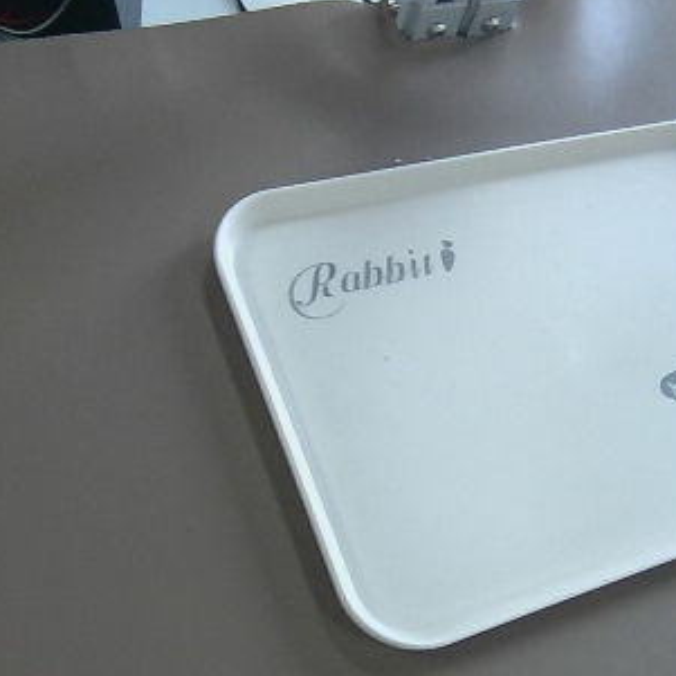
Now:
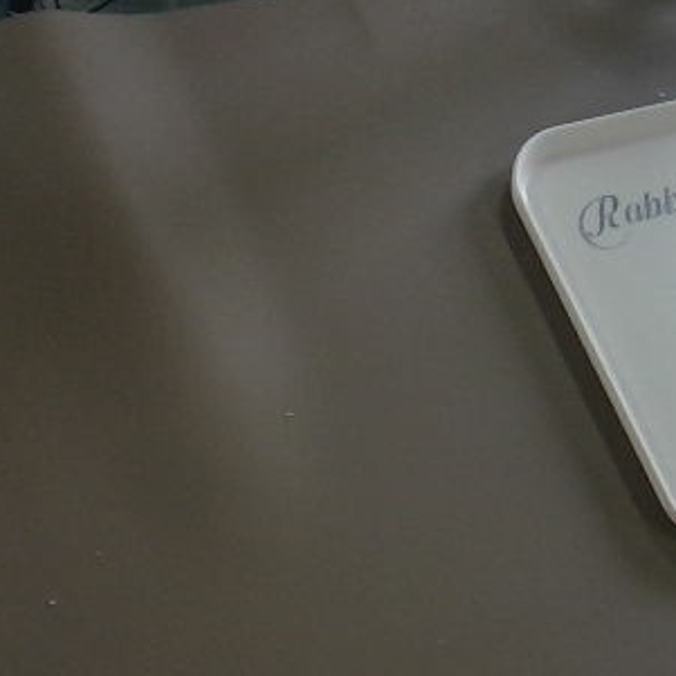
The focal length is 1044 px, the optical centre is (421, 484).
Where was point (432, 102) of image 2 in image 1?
[140, 160]
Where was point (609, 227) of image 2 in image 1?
[322, 297]
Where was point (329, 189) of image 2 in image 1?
[12, 249]
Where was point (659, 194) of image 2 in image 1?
[381, 263]
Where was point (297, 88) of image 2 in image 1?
out of view
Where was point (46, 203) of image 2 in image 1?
out of view
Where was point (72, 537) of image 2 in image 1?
out of view
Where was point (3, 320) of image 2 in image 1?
out of view
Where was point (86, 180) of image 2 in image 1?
out of view
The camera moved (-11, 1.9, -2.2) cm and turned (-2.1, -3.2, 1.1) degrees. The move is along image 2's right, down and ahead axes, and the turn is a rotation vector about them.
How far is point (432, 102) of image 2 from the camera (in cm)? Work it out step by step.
Match in image 1: (140, 160)
Lens distortion: small
With the camera's turn undone = (140, 160) rotated by (2.1, 3.2, -1.1) degrees = (192, 127)
Shift in x = 192 - 432 = -240 px
Pixels from centre = 192 - 421 = -229 px
Depth = (focal length × move right - pixels from centre × move ahead) / shift = (1044 × (-11) - (-229) × (-2.2)) / (-240) = (-11484 - 503.8) / (-240) = -11987.8 / (-240) = 49.9 cm
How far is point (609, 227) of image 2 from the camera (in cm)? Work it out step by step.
Match in image 1: (322, 297)
Lens distortion: small
With the camera's turn undone = (322, 297) rotated by (2.1, 3.2, -1.1) degrees = (376, 259)
Shift in x = 376 - 609 = -233 px
Pixels from centre = 376 - 421 = -45 px
Depth = (focal length × move right - pixels from centre × move ahead) / shift = (1044 × (-11) - (-45) × (-2.2)) / (-233) = (-11484 - 99) / (-233) = -11583 / (-233) = 49.7 cm
